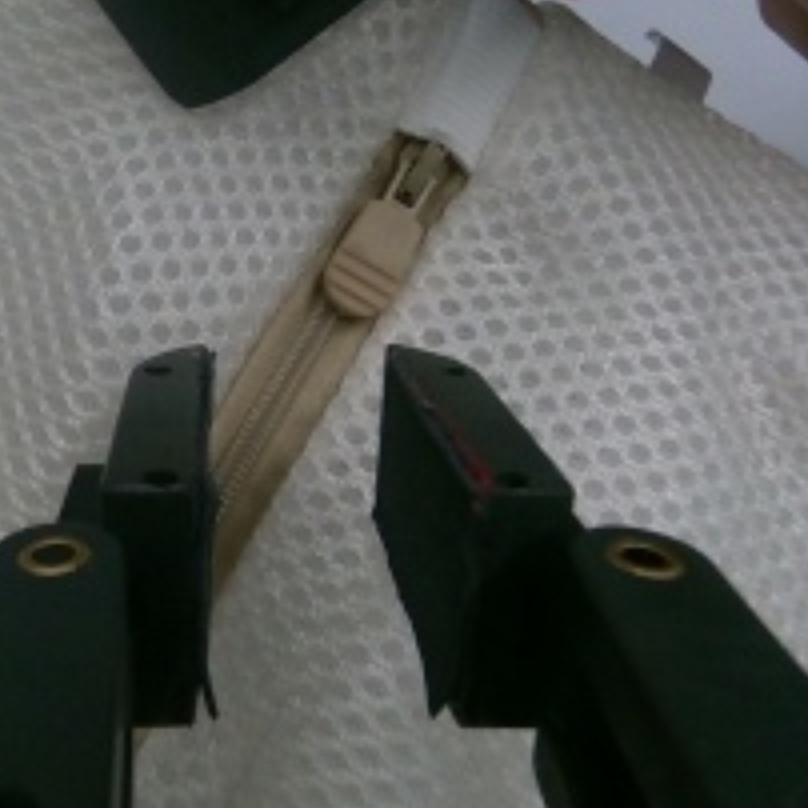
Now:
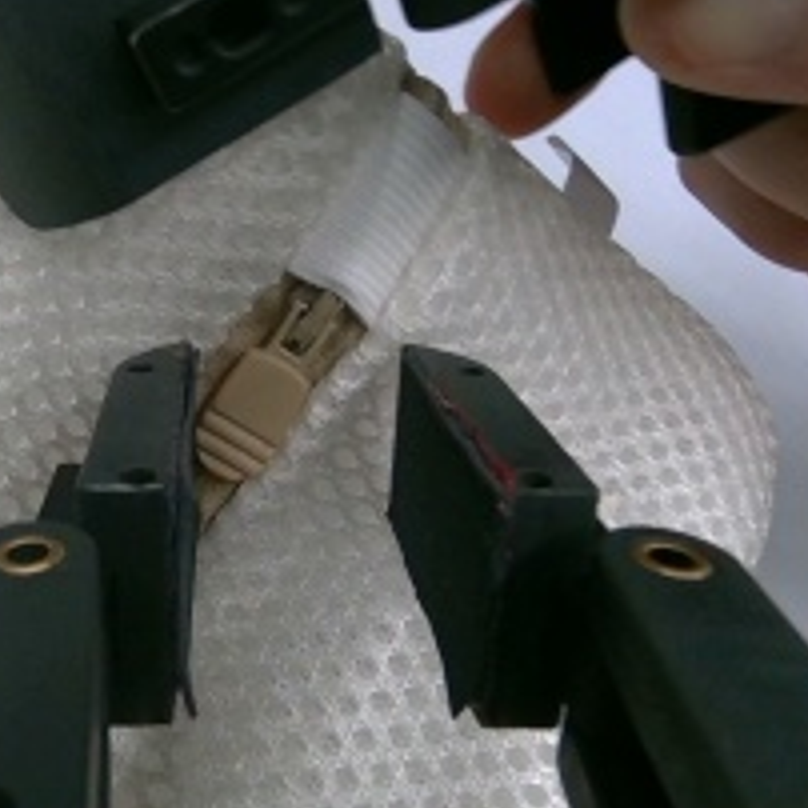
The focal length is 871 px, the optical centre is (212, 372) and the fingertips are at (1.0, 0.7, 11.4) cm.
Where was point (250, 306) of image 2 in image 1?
[368, 162]
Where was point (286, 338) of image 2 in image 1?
[397, 190]
